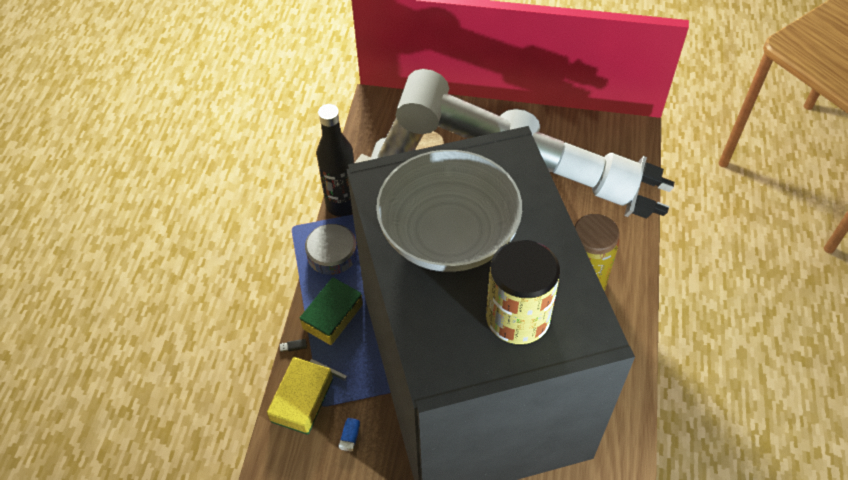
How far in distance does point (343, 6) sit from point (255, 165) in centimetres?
74.1

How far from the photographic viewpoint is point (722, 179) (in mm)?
2463

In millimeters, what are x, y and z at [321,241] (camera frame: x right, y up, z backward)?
(-169, -2, -1404)

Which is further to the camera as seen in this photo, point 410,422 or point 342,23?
point 342,23

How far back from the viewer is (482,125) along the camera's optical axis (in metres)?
1.264

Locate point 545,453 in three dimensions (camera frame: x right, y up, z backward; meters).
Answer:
(0.164, -0.288, -1.146)

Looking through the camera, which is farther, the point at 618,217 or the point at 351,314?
the point at 618,217

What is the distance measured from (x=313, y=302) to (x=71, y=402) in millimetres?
1071

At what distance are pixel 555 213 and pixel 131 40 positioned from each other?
2.195 metres

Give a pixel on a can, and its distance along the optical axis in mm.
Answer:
(521, 291), 884 mm

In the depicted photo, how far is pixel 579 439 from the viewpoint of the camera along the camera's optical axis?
3.729ft

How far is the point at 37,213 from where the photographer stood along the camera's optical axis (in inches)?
95.69

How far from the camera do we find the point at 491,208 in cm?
106.8

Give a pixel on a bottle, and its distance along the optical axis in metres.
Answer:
(334, 163), 1.363 metres

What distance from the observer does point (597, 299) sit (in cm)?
100.4

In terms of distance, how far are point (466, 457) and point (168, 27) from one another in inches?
88.59

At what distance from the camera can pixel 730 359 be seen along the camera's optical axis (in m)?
2.133

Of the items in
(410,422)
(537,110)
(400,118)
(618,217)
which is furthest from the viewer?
(537,110)

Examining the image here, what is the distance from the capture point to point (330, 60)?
2771 mm
